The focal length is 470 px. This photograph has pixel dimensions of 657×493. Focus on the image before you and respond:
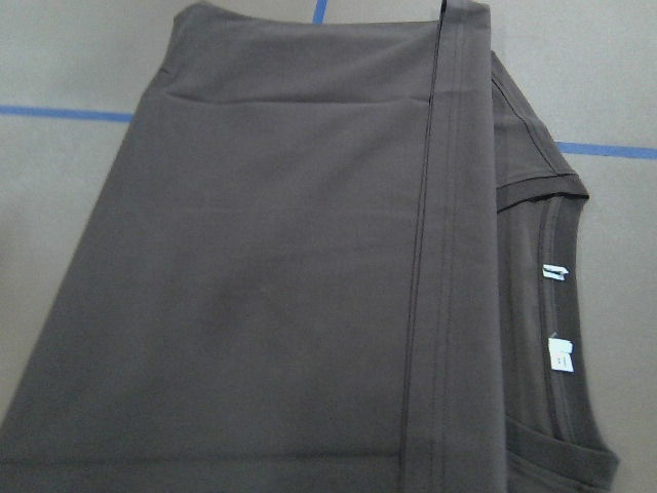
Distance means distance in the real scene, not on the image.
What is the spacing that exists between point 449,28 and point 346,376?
32.1 centimetres

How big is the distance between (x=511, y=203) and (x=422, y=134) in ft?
0.29

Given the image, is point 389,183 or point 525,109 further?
point 525,109

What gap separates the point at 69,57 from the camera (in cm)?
45.0

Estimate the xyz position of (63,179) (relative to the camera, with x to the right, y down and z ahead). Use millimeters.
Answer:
(-213, -52, 378)

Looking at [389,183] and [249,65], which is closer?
[389,183]

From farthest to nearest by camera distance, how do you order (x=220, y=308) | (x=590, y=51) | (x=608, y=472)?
(x=590, y=51) → (x=220, y=308) → (x=608, y=472)

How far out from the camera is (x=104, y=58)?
1.460ft

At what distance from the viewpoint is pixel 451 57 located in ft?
1.35

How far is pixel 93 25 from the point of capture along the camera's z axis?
18.52 inches

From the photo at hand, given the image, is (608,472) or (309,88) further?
(309,88)

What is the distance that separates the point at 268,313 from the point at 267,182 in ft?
0.35

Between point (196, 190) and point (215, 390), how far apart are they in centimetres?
15.2

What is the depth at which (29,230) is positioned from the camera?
0.36 m

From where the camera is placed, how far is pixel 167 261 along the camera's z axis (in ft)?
1.09

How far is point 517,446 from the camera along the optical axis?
26.3cm

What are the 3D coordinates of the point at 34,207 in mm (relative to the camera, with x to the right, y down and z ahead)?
(-228, -29, 366)

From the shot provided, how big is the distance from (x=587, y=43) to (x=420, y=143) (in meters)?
0.18

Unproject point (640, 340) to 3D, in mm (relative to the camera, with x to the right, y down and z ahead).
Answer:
(187, 58, 286)

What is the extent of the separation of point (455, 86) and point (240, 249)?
222 mm

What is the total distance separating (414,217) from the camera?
33.7cm

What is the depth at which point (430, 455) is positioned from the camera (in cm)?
26.3

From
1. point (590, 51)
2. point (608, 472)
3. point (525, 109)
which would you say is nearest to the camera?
point (608, 472)
